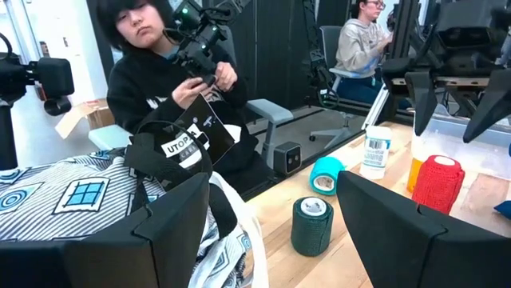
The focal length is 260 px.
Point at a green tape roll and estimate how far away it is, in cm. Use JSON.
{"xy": [313, 211], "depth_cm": 28.7}
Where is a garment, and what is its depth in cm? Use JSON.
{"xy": [146, 75], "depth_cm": 66.5}
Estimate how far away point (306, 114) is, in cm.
349.0
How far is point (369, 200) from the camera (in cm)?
8.2
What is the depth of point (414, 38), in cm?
62.8
